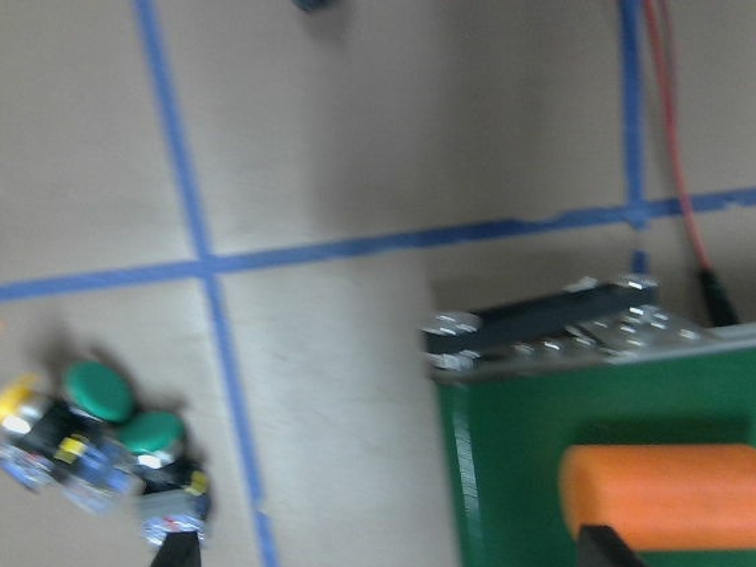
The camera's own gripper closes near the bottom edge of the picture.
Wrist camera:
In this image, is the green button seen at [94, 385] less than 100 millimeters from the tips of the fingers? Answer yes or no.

no

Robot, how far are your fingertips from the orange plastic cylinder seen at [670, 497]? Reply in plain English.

The distance separating the orange plastic cylinder seen at [670, 497] from the fingertips is 7.0 inches.

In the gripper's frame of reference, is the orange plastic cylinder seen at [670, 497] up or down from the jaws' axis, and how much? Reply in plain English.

The TCP, moving up or down in the gripper's frame to center on the orange plastic cylinder seen at [670, 497], needs to go 1.3 inches down.

